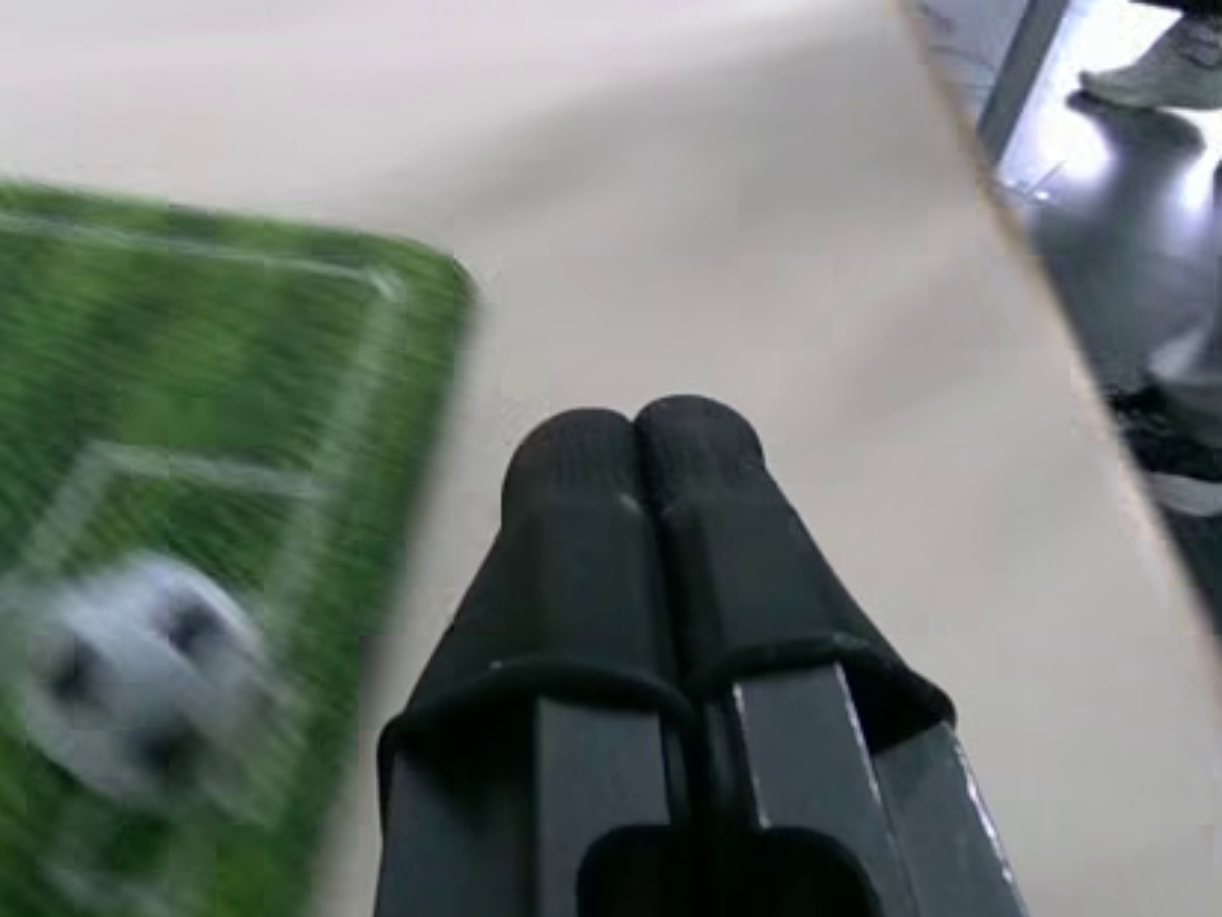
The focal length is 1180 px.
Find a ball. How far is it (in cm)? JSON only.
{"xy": [111, 666], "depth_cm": 12.1}
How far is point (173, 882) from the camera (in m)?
0.109
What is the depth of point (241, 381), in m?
0.166
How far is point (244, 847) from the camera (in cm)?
11.2
